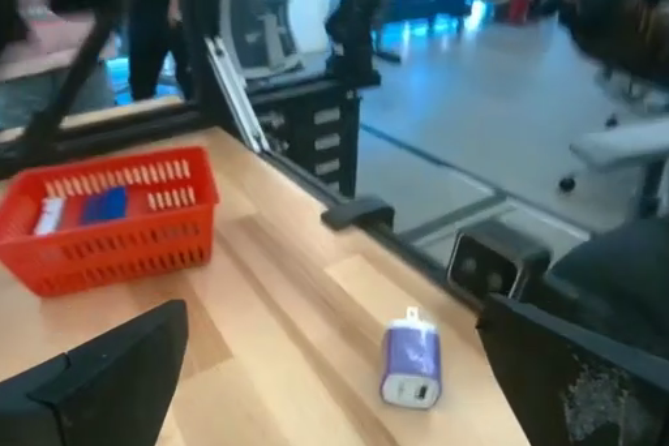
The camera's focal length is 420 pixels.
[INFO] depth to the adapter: 204 mm
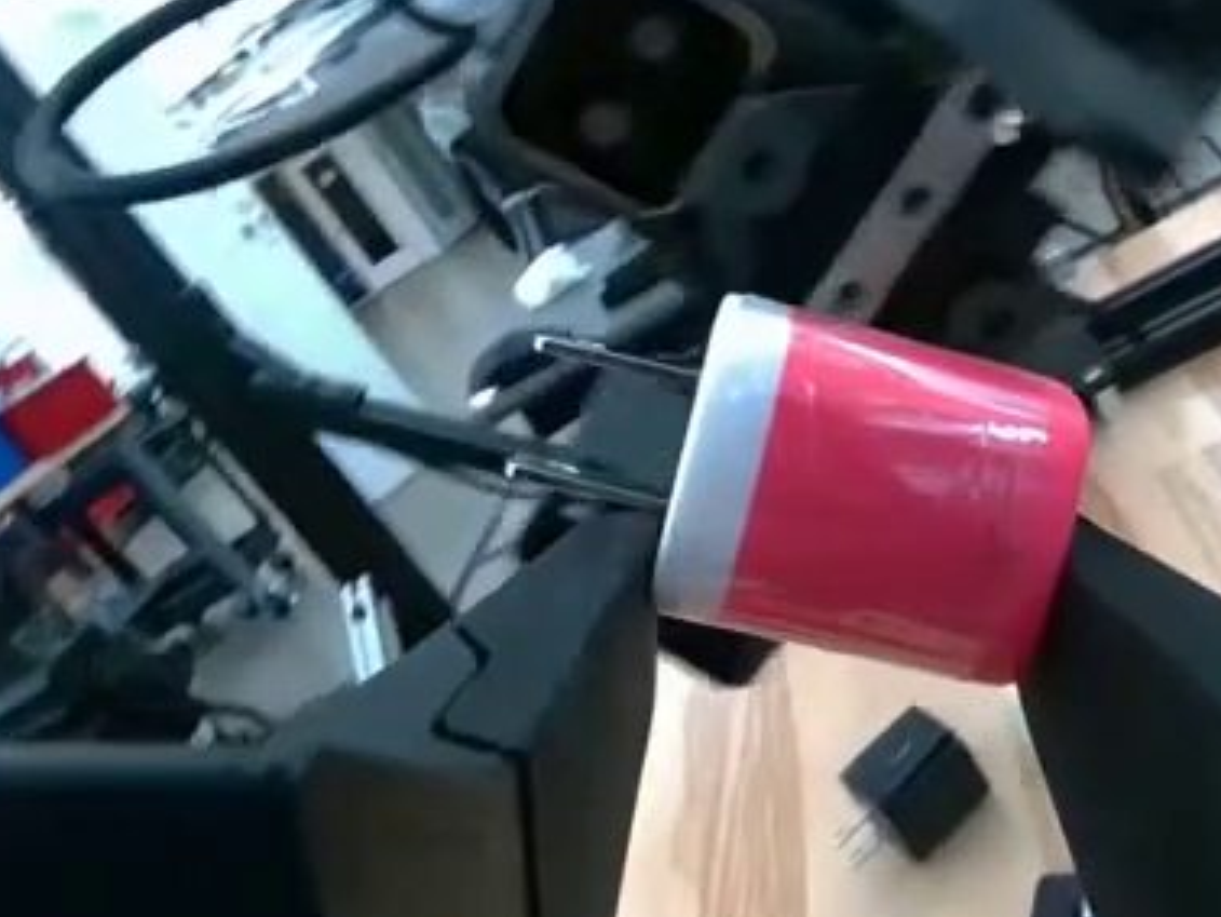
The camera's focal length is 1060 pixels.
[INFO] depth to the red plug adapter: 87 mm
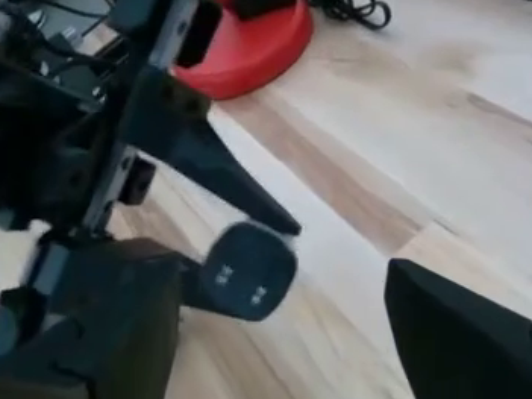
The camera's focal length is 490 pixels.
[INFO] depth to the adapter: 170 mm
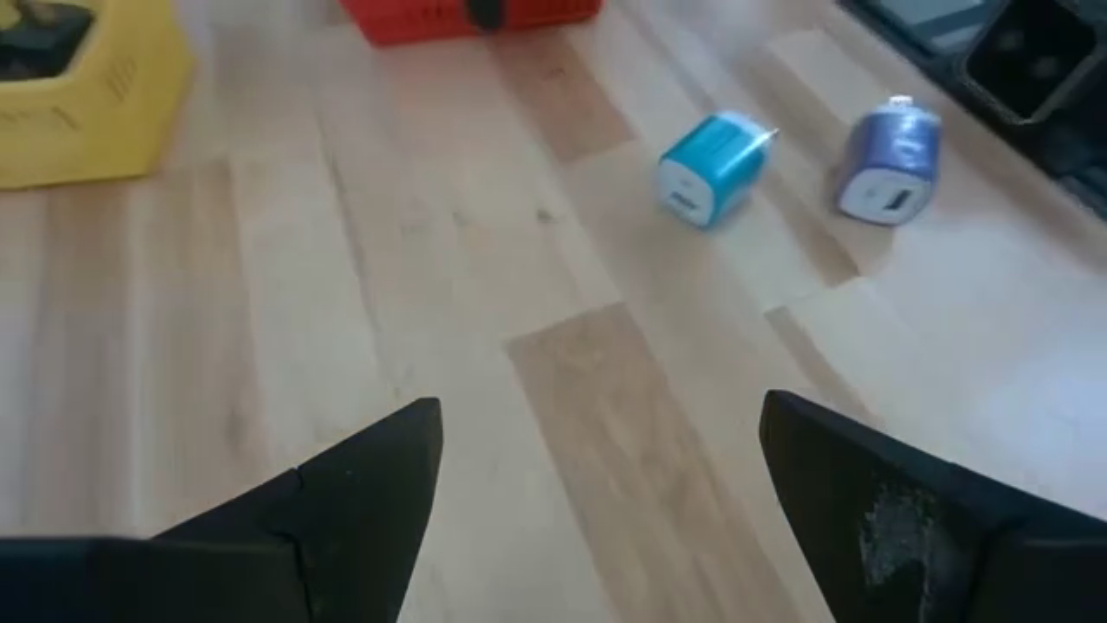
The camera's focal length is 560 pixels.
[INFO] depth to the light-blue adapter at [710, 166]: 203 mm
